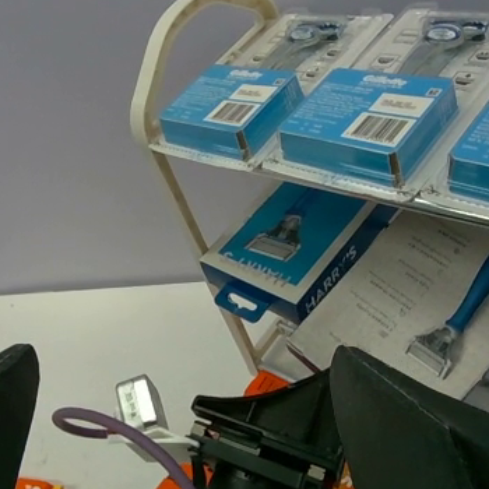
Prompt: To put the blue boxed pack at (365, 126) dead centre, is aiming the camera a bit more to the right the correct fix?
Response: Yes

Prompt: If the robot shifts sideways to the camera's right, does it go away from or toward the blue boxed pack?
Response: Toward

